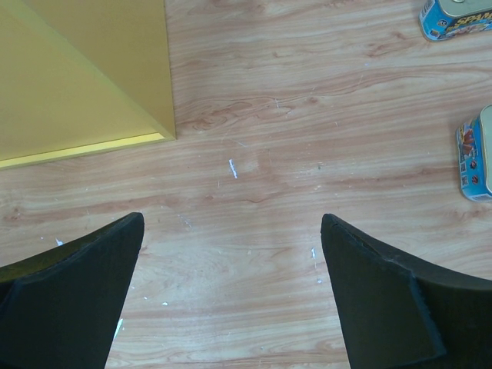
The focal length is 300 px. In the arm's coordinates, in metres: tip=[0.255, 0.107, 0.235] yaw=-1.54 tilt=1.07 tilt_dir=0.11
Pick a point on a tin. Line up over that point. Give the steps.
Tin: pixel (473, 134)
Going straight down, the gripper lands at: (263, 234)
Error right in the picture ≈ 0.231 m
Error up in the picture ≈ 0.105 m
Picture right, in the arm's axes = (cos(yaw), sin(yaw)) = (cos(-1.54), sin(-1.54)) = (0.031, -1.000)
Picture up, in the arm's axes = (-sin(yaw), cos(yaw)) = (1.000, 0.031)
Move = error right × picture right + error up × picture up = 0.231 × (0.031, -1.000) + 0.105 × (1.000, 0.031) = (0.112, -0.228) m
New position = tip + move = (0.255, 0.107) + (0.112, -0.228) = (0.367, -0.121) m
Length of the move = √(0.112² + (-0.228)²) = 0.254 m
Lined up to begin with (within 0.02 m)? 0.254 ≥ 0.02, so no
